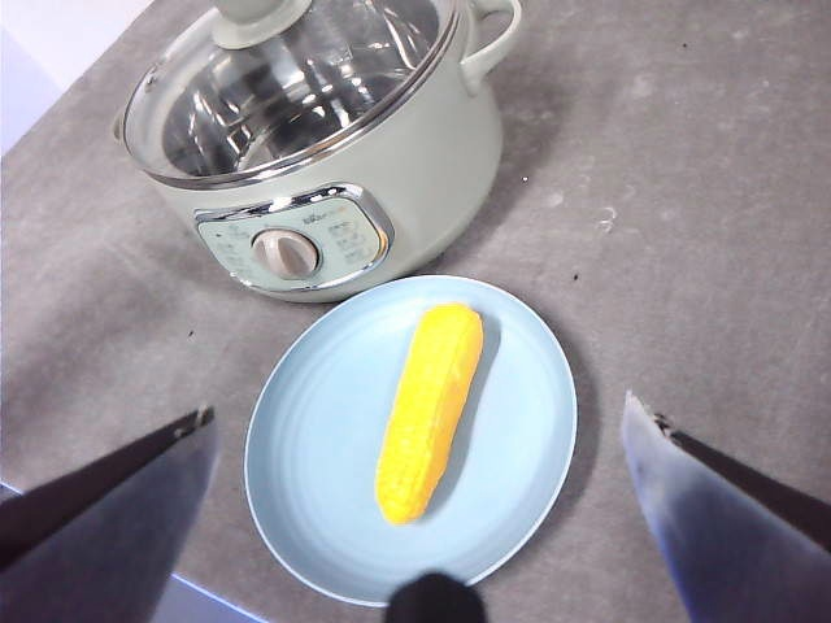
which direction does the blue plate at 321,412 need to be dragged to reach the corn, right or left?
Right.
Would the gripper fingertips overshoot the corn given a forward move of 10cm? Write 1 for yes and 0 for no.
0
